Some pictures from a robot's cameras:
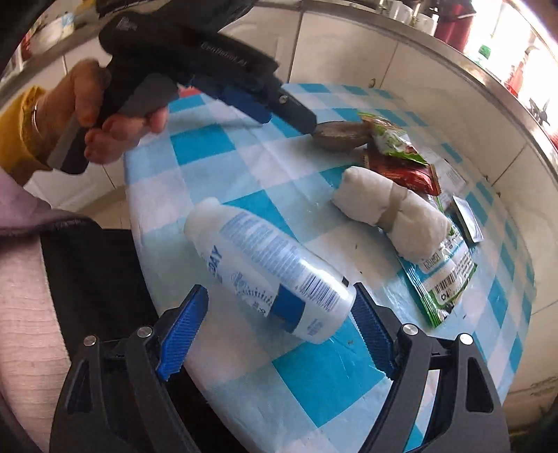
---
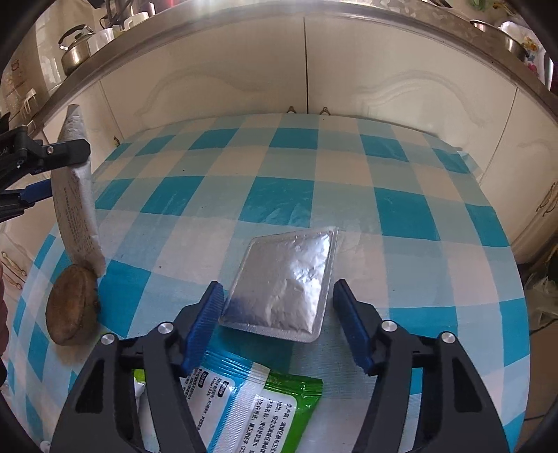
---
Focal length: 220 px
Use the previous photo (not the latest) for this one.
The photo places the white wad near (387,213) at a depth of 15.1 centimetres.
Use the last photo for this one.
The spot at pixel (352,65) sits 22.1 centimetres from the camera.
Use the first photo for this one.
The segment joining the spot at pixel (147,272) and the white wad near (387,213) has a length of 18.2 centimetres.
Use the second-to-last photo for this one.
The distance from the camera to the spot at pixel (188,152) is 18.4 centimetres.
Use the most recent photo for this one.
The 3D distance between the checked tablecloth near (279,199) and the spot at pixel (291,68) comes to 21.4 centimetres.
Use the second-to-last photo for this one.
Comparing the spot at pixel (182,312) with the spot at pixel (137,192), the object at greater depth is the spot at pixel (137,192).
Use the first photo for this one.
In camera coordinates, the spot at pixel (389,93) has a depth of 43.3 centimetres.
